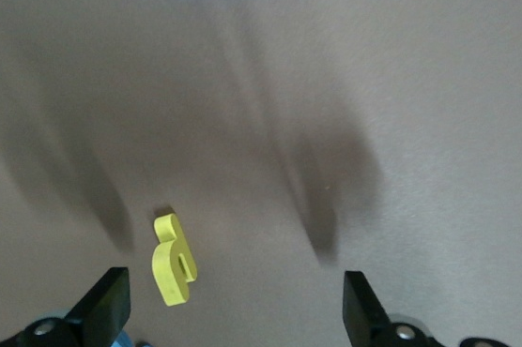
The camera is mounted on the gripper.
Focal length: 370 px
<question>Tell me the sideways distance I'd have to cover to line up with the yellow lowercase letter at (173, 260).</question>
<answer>2.6 cm to the left</answer>
